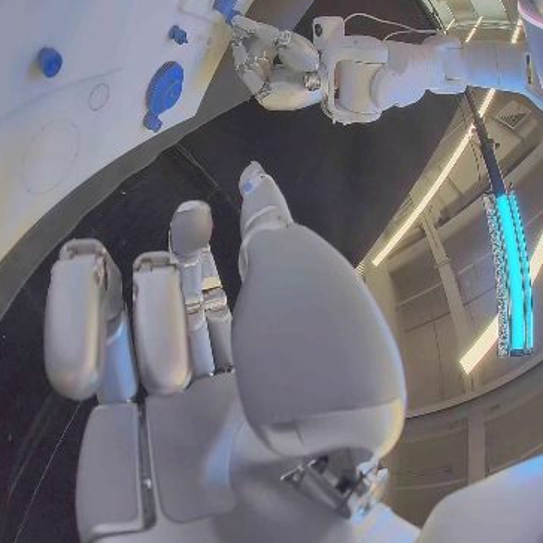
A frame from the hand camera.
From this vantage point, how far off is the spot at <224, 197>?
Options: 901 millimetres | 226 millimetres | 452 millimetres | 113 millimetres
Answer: 901 millimetres
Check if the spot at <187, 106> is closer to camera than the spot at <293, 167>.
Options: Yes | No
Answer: Yes
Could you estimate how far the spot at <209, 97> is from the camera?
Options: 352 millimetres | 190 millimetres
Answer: 352 millimetres
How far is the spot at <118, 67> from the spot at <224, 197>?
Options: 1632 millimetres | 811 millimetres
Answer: 811 millimetres
